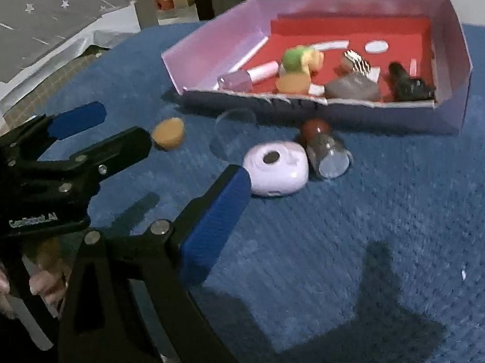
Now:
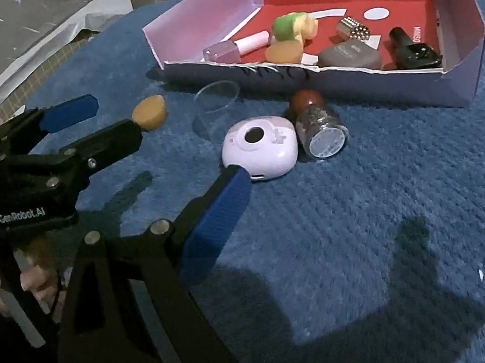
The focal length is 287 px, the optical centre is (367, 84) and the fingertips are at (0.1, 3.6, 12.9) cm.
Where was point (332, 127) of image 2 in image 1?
[338, 151]
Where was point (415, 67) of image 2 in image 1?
[410, 99]
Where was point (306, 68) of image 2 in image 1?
[315, 101]
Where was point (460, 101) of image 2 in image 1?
[450, 129]
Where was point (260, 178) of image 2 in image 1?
[275, 194]
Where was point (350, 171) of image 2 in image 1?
[353, 190]
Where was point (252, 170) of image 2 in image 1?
[268, 186]
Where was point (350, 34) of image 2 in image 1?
[353, 67]
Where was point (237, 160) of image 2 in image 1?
[255, 179]
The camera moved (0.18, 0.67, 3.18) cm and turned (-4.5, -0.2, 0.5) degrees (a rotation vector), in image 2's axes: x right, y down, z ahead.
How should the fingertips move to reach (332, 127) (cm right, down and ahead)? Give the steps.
Same point in image 1: (338, 151)
Lens distortion: small
Without the rotation = (338, 151) rotated by (4.5, 0.2, -0.5) degrees = (340, 128)
Parallax in x = 340 - 332 = 8 px, too small to triangulate
Depth ≈ 17.5 cm
Right of the camera = (x - centre x) * depth / focal length = (332 - 367) * 17.5 / 287 = -2.1 cm
Down from the camera = (y - centre y) * depth / focal length = (127 - 84) * 17.5 / 287 = 2.6 cm
From the fingertips = (right, down, depth) - fingertips = (-2.1, 2.6, 17.5) - (0.1, 3.6, 12.9) = (-2.2, -1.0, 4.6) cm
Is that point where the fingertips would close? no
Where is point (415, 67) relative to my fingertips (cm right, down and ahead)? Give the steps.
Same point in image 1: (410, 99)
Lens distortion: small
Without the rotation = (410, 99) rotated by (4.5, 0.2, -0.5) degrees = (411, 76)
Parallax in y = 76 - 67 = 9 px, too small to triangulate
Depth ≈ 23.1 cm
Right of the camera = (x - centre x) * depth / focal length = (415 - 367) * 23.1 / 287 = 3.9 cm
Down from the camera = (y - centre y) * depth / focal length = (67 - 84) * 23.1 / 287 = -1.4 cm
From the fingertips = (right, down, depth) - fingertips = (3.9, -1.4, 23.1) - (0.1, 3.6, 12.9) = (3.8, -5.0, 10.2) cm
Is that point where the fingertips would close? no
